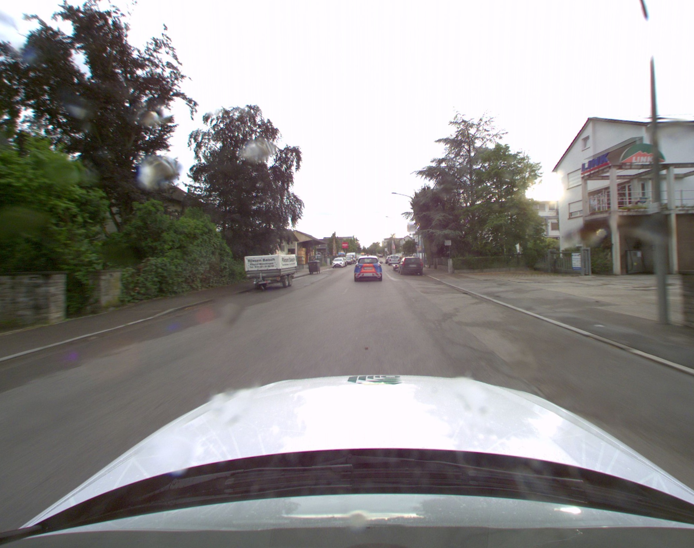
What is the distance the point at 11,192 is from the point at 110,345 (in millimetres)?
6189

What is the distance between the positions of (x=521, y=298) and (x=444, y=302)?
276 cm

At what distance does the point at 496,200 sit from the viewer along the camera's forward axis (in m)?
24.1

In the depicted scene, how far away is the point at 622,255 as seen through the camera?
19.8m

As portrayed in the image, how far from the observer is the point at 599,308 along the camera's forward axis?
8.07 meters

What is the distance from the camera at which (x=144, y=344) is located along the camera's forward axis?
669 cm

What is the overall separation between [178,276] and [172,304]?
10.1 ft

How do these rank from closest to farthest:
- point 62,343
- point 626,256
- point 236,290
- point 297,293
point 62,343 < point 297,293 < point 236,290 < point 626,256

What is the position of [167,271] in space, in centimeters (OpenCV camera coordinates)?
(-726, -15, 1369)

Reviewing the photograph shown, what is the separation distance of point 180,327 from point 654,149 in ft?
37.2

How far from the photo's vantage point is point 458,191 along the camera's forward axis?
28.5 meters

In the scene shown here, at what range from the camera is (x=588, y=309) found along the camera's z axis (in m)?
8.08

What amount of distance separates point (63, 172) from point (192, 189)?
22.0 metres

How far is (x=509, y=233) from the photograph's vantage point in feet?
75.9

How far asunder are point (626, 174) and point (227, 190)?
27.9m

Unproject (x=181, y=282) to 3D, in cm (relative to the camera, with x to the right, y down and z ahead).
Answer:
(-717, 31, 1460)

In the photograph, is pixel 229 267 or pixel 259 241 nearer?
pixel 229 267

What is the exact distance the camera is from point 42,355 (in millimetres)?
6484

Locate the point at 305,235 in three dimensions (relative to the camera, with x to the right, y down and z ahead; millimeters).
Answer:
(-8724, -8485, 70202)

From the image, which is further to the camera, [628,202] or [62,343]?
[628,202]

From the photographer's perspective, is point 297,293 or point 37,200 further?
point 297,293

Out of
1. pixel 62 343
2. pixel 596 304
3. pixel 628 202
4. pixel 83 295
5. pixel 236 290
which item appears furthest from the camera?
pixel 628 202

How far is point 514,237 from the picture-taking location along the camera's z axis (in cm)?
2294
